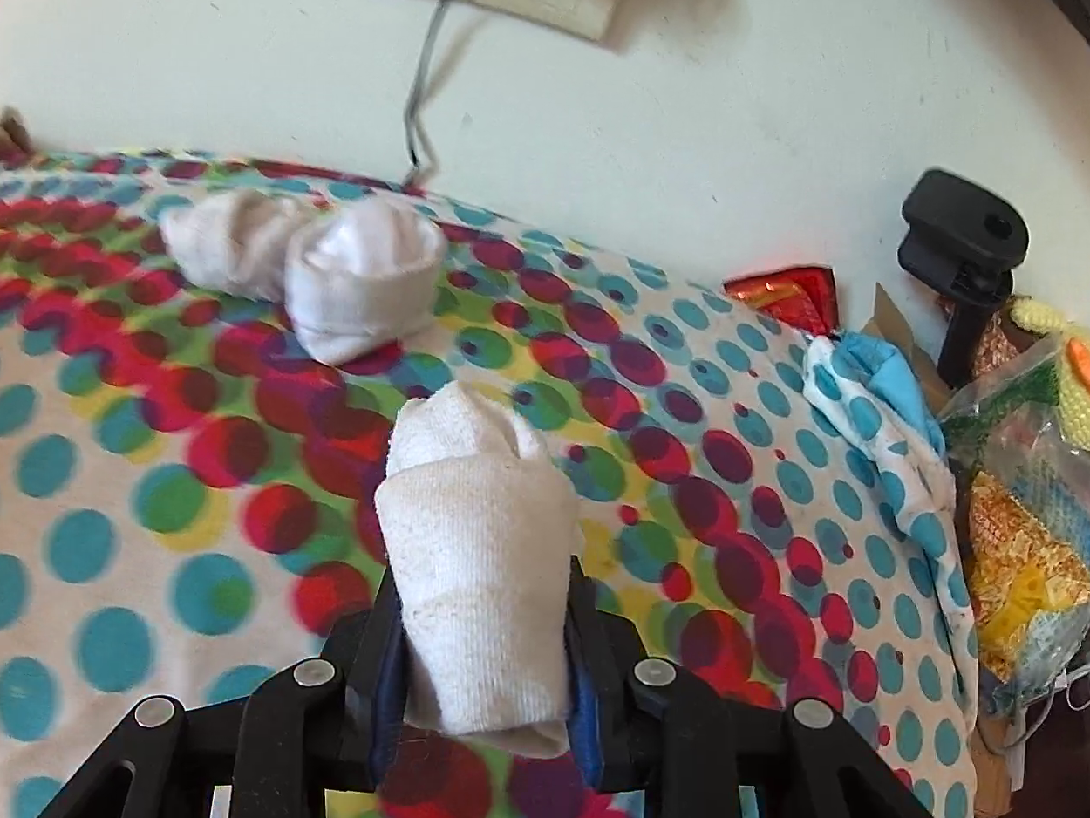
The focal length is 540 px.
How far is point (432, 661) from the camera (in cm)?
7.9
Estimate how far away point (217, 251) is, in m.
0.171
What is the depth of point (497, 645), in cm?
7.8
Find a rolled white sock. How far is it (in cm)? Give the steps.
Location: (476, 550)
Endpoints: (390, 564), (570, 574)
Size in the image = sqrt((570 - 390)^2 + (574 - 564)^2) = 180 px
True size: about 3.2 cm
Distance = focal length * true size / size in the image = 540 * 3.2 / 180 = 9.6 cm
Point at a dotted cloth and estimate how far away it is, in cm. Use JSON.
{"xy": [49, 541], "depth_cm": 12.0}
